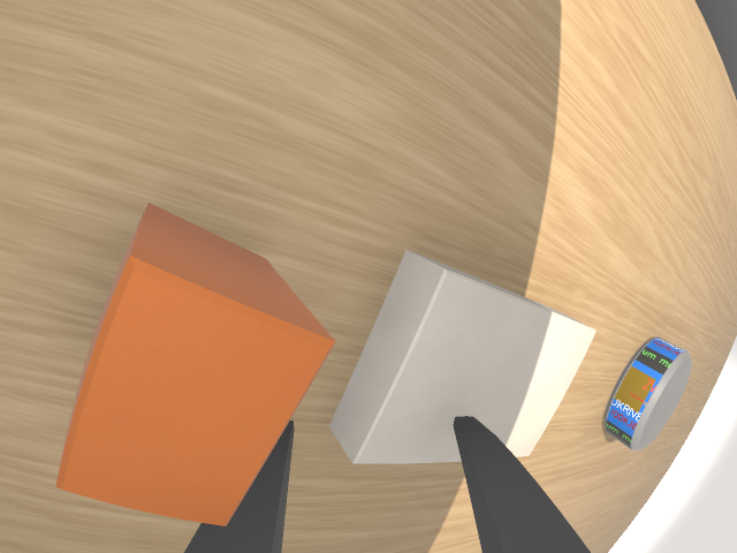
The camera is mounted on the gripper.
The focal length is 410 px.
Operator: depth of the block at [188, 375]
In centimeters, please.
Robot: 5.7 cm
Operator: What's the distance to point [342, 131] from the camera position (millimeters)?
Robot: 111 mm
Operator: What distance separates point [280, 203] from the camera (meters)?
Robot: 0.109 m
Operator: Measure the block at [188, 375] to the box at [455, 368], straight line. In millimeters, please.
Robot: 92 mm
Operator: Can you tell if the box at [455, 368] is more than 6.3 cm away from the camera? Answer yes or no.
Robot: Yes
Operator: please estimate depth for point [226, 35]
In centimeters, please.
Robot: 8.8 cm
